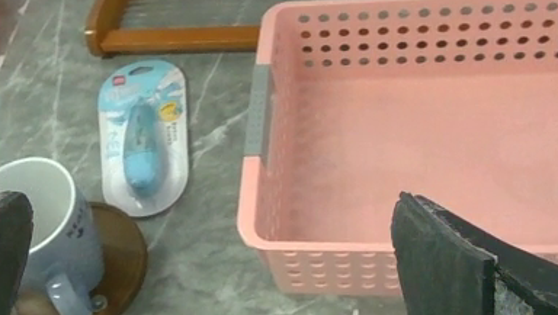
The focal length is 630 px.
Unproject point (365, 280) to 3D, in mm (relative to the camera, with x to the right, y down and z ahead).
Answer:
(52, 75, 395)

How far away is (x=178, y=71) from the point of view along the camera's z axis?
558 mm

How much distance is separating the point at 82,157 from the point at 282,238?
0.631 feet

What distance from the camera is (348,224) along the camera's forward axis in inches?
17.68

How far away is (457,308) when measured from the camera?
0.11 meters

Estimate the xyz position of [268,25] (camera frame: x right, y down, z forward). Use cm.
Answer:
(-0.9, -9.7, 46.1)

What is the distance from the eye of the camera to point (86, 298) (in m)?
0.37

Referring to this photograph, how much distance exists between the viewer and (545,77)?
0.50m

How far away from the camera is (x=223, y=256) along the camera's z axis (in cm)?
44.9

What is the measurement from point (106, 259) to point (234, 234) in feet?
0.30

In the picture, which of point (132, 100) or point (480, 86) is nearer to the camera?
point (480, 86)

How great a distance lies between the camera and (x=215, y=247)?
45.3 cm

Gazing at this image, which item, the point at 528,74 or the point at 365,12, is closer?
the point at 365,12

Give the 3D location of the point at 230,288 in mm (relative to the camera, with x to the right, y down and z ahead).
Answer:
(-34, 89, 434)

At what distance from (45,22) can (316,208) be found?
362 mm

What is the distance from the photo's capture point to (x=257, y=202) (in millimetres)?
376

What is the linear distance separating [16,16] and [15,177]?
33.0cm

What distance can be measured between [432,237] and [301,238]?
32.8 cm

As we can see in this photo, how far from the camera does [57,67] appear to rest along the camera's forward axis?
0.59 meters

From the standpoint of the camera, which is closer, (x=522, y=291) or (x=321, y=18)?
(x=522, y=291)

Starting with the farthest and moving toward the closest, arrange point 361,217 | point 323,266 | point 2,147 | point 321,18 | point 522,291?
point 2,147
point 321,18
point 361,217
point 323,266
point 522,291

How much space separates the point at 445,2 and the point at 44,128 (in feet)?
1.14

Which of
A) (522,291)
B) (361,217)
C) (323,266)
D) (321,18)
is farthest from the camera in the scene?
(321,18)
